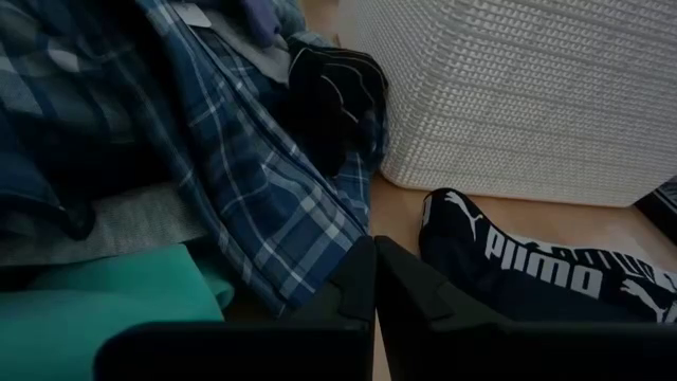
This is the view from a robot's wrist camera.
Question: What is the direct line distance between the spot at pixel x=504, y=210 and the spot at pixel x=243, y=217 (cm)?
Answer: About 22.8 centimeters

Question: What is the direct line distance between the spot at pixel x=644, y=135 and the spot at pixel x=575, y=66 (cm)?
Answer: About 10.8 centimeters

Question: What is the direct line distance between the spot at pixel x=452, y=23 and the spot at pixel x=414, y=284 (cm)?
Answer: About 15.9 centimeters

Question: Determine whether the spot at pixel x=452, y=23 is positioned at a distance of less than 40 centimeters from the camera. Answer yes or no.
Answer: Yes

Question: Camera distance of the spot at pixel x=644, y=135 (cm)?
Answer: About 25.5 centimeters

